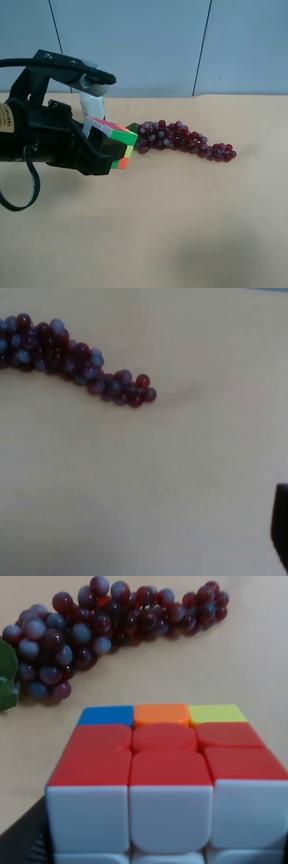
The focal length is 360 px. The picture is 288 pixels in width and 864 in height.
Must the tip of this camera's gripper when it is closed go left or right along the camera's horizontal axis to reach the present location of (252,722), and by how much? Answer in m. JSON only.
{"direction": "right", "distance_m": 0.100}

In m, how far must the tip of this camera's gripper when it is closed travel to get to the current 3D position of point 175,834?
0.04

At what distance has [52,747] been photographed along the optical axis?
31.8 cm

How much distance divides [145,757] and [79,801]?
0.02 meters

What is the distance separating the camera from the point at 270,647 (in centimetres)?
40.8

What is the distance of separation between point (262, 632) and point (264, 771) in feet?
1.21

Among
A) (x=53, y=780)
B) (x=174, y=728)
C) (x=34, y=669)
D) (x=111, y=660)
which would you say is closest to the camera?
(x=53, y=780)

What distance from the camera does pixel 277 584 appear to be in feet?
1.49

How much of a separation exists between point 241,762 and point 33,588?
36.4 cm

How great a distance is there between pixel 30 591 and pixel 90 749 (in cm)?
34.2

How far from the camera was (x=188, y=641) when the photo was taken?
1.289ft

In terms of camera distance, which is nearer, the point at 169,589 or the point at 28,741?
the point at 28,741

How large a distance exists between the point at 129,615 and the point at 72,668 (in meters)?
0.08

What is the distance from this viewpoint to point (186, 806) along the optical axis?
8.0cm

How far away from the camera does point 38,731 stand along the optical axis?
322 millimetres

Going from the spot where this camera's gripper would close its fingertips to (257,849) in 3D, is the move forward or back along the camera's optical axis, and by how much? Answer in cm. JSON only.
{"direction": "back", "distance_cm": 3.3}

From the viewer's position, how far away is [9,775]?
0.30m

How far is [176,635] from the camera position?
0.39 metres

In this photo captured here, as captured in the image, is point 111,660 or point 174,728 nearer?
point 174,728

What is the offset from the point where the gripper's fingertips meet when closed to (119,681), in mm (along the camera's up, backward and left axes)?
(65, -237, 31)

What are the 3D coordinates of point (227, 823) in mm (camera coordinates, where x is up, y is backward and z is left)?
(-23, -83, -19)

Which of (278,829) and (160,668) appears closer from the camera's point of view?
(278,829)

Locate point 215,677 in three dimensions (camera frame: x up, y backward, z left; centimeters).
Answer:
(4.5, -37.8, -7.4)

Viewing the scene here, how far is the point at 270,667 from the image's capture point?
395mm

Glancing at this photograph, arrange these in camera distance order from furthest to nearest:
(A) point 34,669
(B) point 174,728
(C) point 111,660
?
(C) point 111,660, (A) point 34,669, (B) point 174,728

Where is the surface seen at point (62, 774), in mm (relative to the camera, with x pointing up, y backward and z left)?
(-12, -84, 19)

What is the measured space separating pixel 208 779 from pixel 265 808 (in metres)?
0.01
